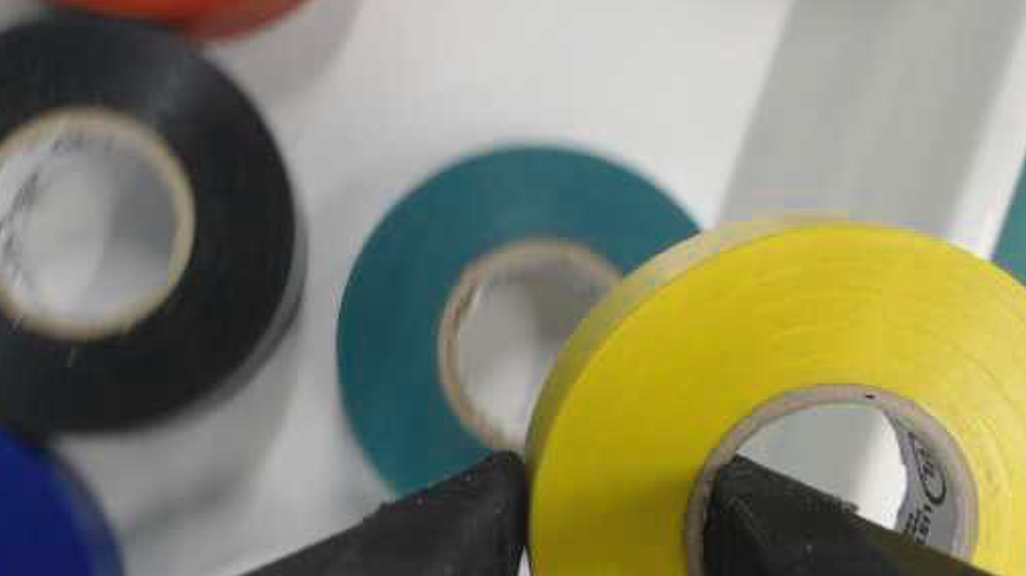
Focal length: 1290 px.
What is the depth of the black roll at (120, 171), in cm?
22.1
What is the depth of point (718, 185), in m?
0.250
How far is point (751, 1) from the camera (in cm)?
25.3
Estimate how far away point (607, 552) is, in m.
0.139
